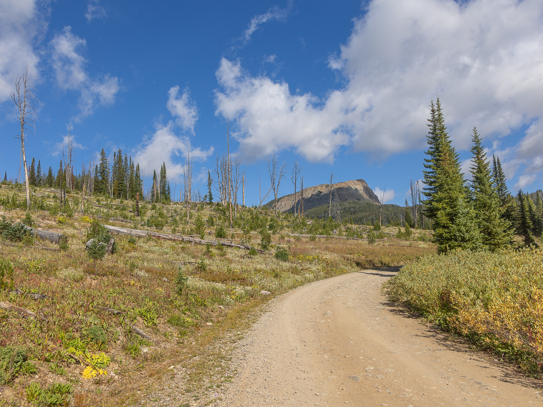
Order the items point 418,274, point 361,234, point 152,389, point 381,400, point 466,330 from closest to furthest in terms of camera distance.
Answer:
1. point 381,400
2. point 152,389
3. point 466,330
4. point 418,274
5. point 361,234

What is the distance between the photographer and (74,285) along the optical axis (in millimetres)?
9630

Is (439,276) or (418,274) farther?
(418,274)

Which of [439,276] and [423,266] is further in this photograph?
[423,266]

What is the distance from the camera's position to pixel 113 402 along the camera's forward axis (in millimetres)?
5442

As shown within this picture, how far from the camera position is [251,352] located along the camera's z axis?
783 cm

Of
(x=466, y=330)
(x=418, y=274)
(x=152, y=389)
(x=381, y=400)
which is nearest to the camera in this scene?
(x=381, y=400)

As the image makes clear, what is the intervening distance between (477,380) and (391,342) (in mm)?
2573

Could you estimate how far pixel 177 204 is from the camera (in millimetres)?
70554

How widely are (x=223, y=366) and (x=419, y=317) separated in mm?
7346

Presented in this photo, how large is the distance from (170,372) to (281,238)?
3352 cm

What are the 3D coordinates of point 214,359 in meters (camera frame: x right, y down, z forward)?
(-1.51, 4.09, 7.44)

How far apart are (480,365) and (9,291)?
470 inches

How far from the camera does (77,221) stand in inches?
1085

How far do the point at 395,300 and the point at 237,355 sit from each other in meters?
8.66

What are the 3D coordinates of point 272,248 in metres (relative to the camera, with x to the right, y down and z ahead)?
(-0.04, 4.81, 30.02)

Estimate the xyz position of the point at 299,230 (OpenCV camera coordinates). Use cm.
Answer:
(463, 459, 4854)

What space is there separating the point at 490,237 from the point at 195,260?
3000 centimetres

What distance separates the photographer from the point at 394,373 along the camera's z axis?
6.05m

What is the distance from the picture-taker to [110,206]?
45.2 m

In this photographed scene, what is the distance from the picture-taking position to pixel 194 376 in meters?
6.46

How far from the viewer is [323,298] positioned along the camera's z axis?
14766 millimetres
